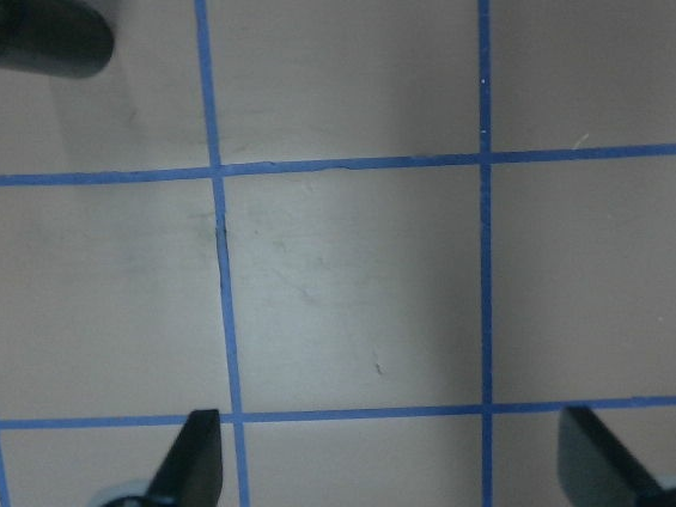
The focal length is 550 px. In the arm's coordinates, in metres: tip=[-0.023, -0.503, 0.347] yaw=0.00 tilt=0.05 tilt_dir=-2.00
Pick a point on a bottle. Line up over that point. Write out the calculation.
Bottle: at (17, 23)
Going straight down, the gripper lands at: (364, 228)
Gap right in the image ≈ -0.222 m
Gap up in the image ≈ 0.157 m
Image right, in the arm's axes = (cos(yaw), sin(yaw)) = (cos(0.00), sin(0.00)) = (1.000, 0.000)
Image up, in the arm's axes = (-sin(yaw), cos(yaw)) = (0.000, 1.000)
Move = gap right × image right + gap up × image up = -0.222 × (1.000, 0.000) + 0.157 × (0.000, 1.000) = (-0.222, 0.157) m
Goal = tip + move = (-0.023, -0.503) + (-0.222, 0.157) = (-0.245, -0.346) m
Length of the move = √((-0.222)² + 0.157²) = 0.272 m
Already lined up (within 0.02 m)? 0.272 ≥ 0.02, so no
